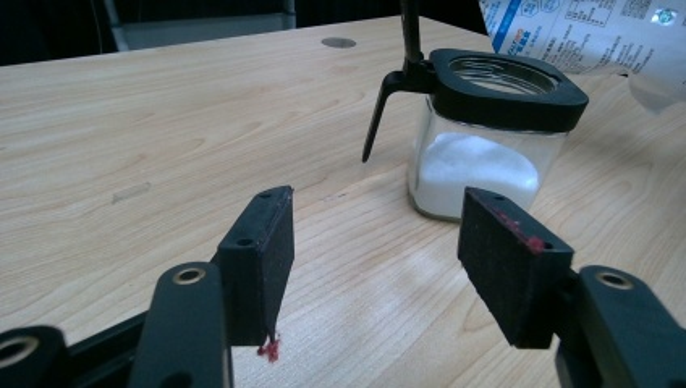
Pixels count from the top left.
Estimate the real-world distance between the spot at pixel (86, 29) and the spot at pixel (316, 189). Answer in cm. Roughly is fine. 166
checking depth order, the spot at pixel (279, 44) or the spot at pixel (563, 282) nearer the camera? spot at pixel (563, 282)
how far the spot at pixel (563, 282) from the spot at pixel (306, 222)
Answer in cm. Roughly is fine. 15
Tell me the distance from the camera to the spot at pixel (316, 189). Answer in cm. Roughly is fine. 23
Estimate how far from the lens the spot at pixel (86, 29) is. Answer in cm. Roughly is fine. 138
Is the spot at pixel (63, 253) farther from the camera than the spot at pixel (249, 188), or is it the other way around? spot at pixel (249, 188)
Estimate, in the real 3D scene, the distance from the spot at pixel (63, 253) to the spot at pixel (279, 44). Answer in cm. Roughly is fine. 37
